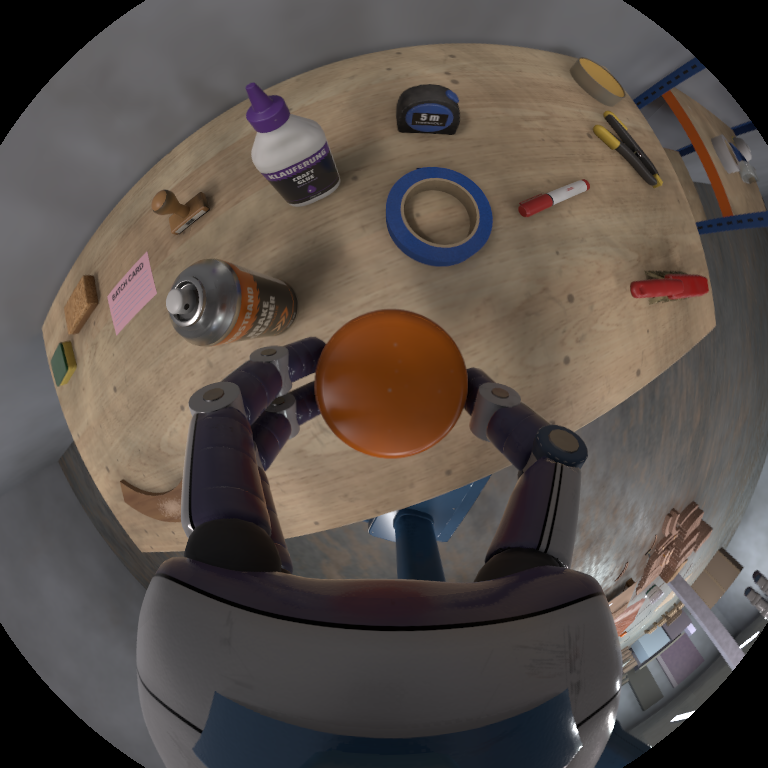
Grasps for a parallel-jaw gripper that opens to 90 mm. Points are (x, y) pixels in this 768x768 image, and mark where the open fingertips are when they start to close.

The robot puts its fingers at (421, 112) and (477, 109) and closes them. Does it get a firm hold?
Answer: No

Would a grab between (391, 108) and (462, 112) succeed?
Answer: Yes

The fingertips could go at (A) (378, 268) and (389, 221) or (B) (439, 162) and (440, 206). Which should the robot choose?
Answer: B

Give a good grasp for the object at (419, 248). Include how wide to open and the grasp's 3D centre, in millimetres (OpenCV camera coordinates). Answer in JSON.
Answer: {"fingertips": [[457, 228], [491, 247]], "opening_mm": 42, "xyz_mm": [99, -159, 256]}

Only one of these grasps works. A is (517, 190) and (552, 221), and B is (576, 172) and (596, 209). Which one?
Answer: A

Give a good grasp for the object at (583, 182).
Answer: [[546, 185], [562, 210]]

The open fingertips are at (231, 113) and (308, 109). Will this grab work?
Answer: Yes

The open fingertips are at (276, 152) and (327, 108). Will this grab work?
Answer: No

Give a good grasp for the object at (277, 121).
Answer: [[242, 133], [291, 92]]

